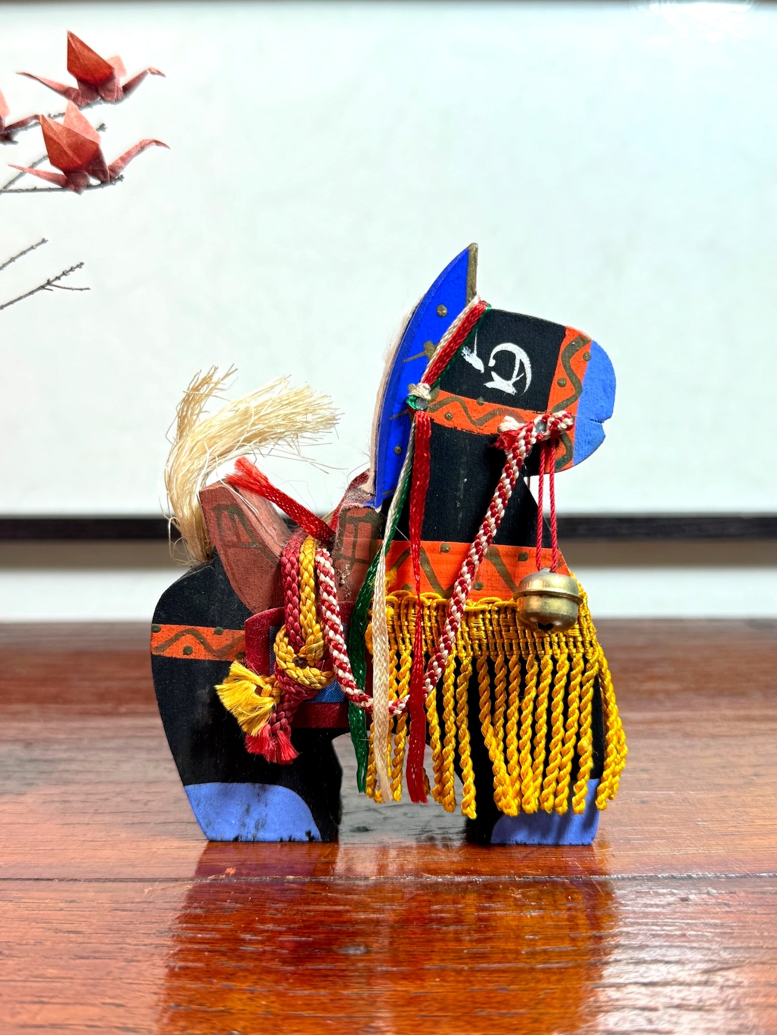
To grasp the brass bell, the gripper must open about 0.6 inches.
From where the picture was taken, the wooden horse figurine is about 12.8 inches away.
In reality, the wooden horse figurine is 4.8 inches wide.
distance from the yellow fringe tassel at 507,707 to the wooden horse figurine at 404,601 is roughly 1.4 inches
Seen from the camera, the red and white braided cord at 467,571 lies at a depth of 12.7 inches.
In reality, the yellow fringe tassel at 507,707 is 2.4 inches wide.
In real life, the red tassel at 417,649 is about 3.6 inches long.
